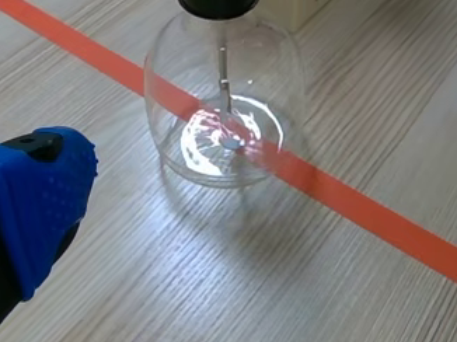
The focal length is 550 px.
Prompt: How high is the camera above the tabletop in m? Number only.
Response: 0.286

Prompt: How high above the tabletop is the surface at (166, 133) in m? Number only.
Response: 0.044

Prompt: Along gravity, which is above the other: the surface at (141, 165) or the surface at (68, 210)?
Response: surface at (68, 210)

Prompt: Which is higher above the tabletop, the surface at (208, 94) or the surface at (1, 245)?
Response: surface at (1, 245)

